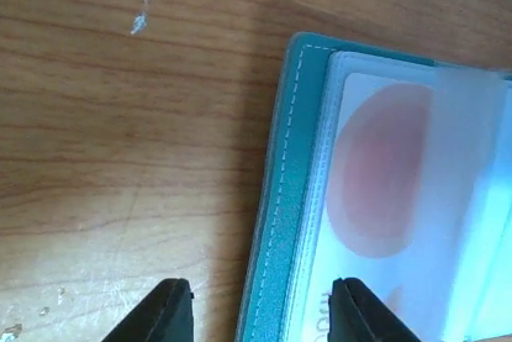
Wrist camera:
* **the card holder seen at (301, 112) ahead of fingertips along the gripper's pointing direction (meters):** 0.045
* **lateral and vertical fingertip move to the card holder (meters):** right: 0.011 and up: 0.023
